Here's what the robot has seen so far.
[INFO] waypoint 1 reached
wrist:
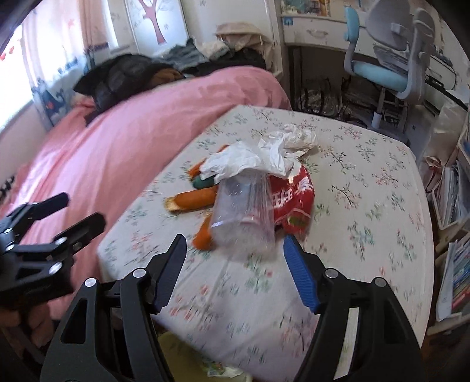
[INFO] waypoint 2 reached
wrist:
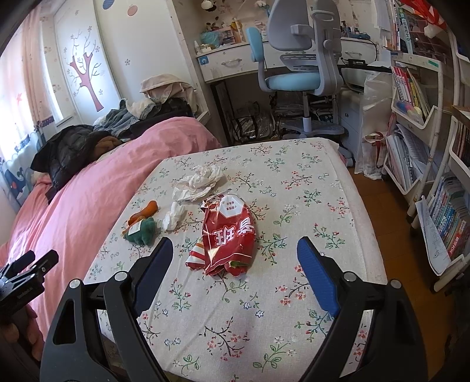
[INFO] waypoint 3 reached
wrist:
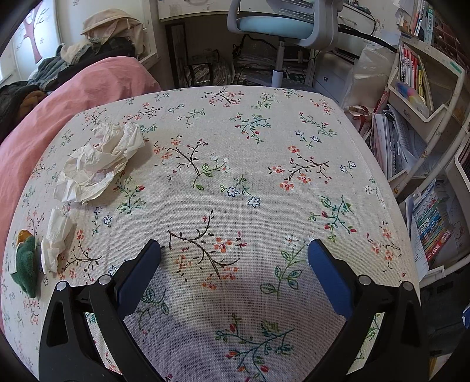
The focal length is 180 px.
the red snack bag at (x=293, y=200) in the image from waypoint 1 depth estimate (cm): 20.8
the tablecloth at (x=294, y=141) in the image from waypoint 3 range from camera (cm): 17.0
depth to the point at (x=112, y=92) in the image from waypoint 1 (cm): 61.2
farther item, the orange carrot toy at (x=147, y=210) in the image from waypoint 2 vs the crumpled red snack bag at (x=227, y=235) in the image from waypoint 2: orange carrot toy
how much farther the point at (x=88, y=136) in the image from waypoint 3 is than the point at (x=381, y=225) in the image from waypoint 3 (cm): 7.4
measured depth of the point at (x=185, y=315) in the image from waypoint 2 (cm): 17.7
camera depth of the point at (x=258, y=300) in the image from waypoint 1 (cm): 16.2
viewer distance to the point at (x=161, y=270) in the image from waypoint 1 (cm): 7.8
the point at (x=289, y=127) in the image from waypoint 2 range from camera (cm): 107.6
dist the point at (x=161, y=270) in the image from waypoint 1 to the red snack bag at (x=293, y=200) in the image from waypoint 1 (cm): 17.1
